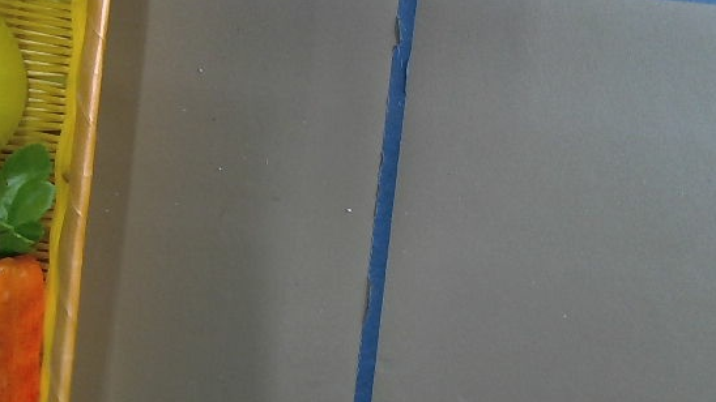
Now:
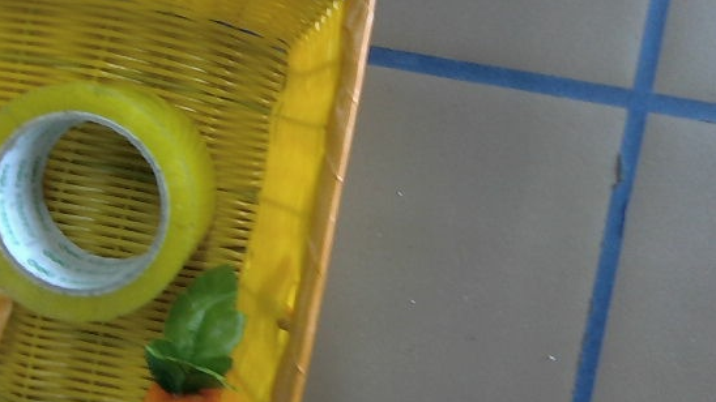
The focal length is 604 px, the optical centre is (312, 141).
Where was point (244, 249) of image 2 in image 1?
[60, 132]
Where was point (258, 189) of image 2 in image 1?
[65, 74]
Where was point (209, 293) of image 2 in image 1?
[24, 170]
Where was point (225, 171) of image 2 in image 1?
[34, 60]
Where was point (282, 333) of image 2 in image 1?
[67, 186]
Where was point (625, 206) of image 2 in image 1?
[406, 66]
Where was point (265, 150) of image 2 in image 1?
[70, 38]
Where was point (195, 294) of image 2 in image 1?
[9, 172]
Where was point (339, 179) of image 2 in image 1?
[99, 36]
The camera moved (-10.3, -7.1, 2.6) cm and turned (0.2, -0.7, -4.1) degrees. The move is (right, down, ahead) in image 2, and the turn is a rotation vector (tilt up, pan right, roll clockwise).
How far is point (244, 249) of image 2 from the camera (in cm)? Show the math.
Same point in image 1: (60, 132)
Lens distortion: small
With the camera's turn undone = (60, 132) rotated by (-0.2, 0.7, 4.1) degrees = (70, 117)
Disparity in x = 70 − 244 = -174 px
Pixels from centre = 70 − 312 = -242 px
Depth = (focal length × move right − pixels from centre × move ahead) / disparity = (604 × (-10.3) − (-242) × 2.6) / (-174) = (-6221.2 − (-629.2)) / (-174) = -5592 / (-174) = 32.1 cm
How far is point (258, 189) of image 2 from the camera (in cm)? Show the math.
Same point in image 1: (65, 74)
Lens distortion: small
With the camera's turn undone = (65, 74) rotated by (-0.2, 0.7, 4.1) degrees = (79, 59)
Disparity in x = 79 − 258 = -179 px
Pixels from centre = 79 − 312 = -233 px
Depth = (focal length × move right − pixels from centre × move ahead) / disparity = (604 × (-10.3) − (-233) × 2.6) / (-179) = (-6221.2 − (-605.8)) / (-179) = -5615.4 / (-179) = 31.4 cm
